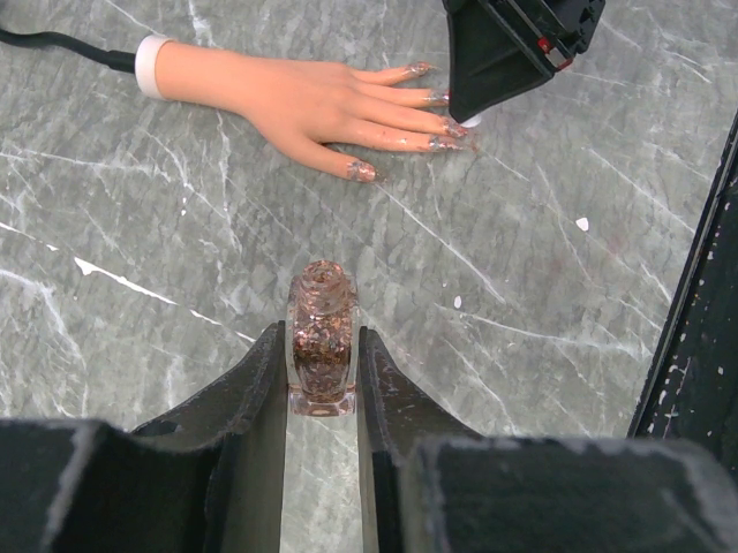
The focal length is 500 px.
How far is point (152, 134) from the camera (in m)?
0.42
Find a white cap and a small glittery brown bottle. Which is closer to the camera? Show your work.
White cap: pixel (148, 48), depth ≈ 38.5 cm
Small glittery brown bottle: pixel (321, 316), depth ≈ 13.5 cm
Compare the depths: 13.5 < 38.5
Answer: small glittery brown bottle
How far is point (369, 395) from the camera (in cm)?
9.3
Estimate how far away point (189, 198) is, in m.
0.40
